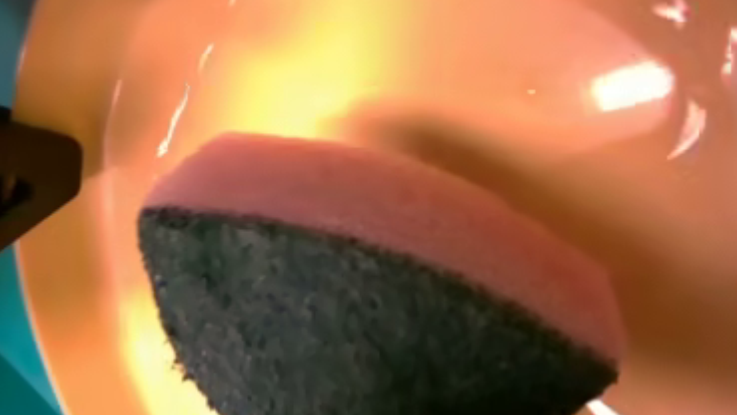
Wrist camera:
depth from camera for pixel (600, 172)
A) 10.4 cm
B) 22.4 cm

A

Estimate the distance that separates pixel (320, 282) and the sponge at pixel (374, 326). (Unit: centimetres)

0.8 cm

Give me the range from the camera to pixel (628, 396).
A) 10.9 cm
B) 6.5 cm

A

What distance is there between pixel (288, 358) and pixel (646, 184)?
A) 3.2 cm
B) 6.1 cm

B

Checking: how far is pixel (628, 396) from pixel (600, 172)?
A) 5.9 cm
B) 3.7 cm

B

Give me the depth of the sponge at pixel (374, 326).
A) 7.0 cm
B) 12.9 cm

A

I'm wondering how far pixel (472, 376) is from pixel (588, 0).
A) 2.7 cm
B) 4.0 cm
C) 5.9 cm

C

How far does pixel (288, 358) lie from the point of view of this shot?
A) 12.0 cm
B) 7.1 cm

B

